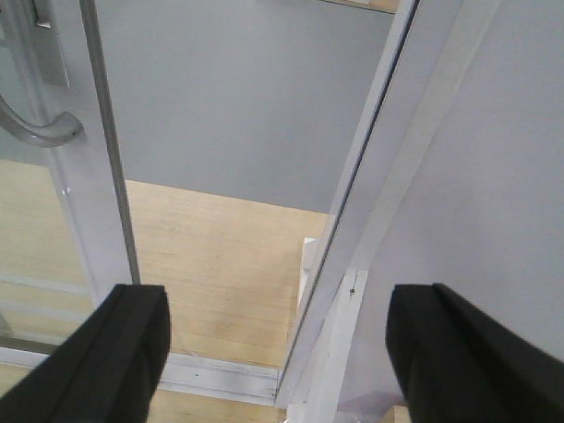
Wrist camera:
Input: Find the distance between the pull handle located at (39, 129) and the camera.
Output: 17.4 in
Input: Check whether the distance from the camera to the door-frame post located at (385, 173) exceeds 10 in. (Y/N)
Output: Y
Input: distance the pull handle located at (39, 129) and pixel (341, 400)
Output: 31.8 in
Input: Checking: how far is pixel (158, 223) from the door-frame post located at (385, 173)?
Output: 38.5 in
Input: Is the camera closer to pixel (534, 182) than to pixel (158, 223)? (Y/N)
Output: Y
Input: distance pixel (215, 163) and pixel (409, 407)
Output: 58.2 in
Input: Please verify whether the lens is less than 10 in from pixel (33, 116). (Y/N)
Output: N
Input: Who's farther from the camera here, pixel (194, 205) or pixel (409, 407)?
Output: pixel (194, 205)
